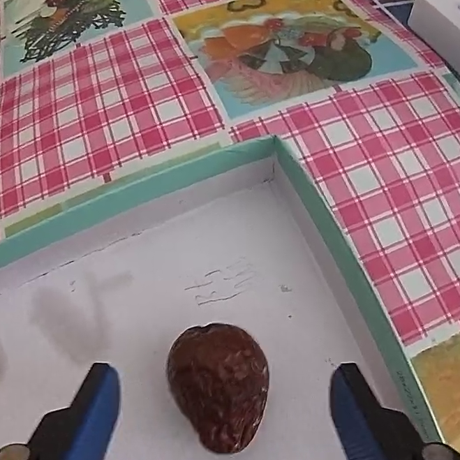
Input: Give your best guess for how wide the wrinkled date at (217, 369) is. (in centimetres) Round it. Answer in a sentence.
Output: A grasp on the wrinkled date at (217, 369) requires a jaw opening of about 3 cm.
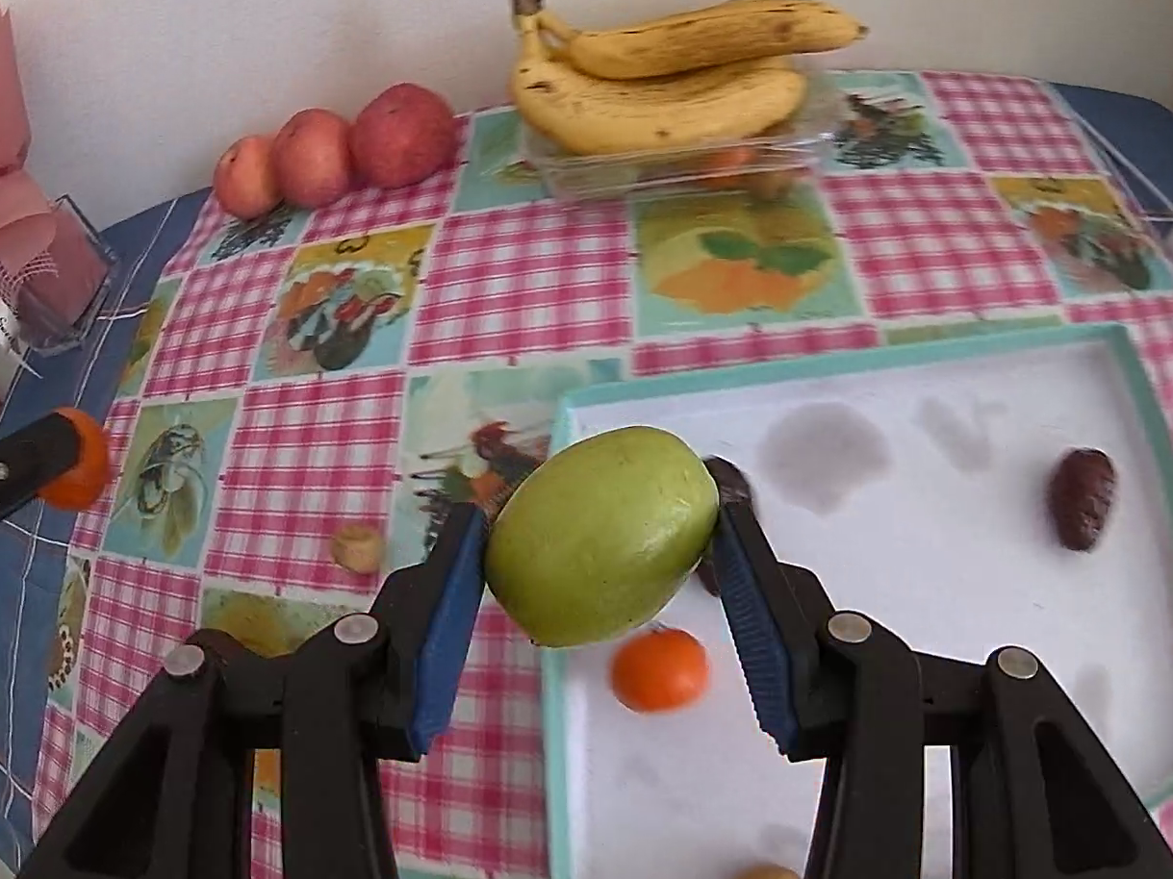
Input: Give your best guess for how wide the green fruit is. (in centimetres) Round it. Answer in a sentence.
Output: A grasp on the green fruit requires a jaw opening of about 5 cm.
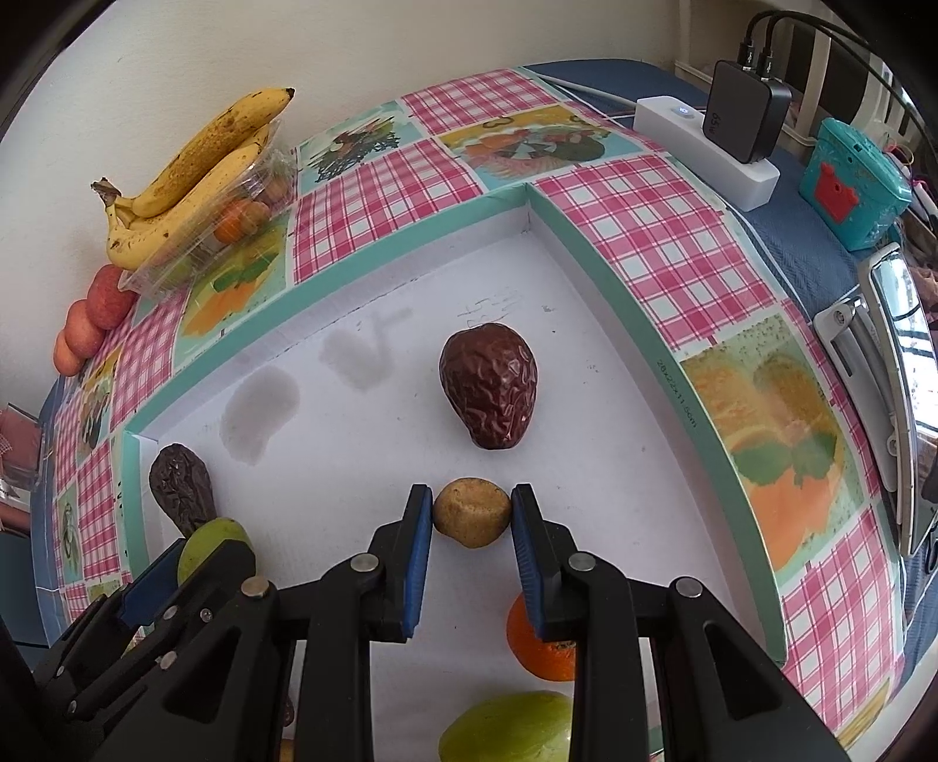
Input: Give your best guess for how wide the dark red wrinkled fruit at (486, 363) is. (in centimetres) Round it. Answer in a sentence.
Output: A grasp on the dark red wrinkled fruit at (486, 363) requires a jaw opening of about 3 cm.
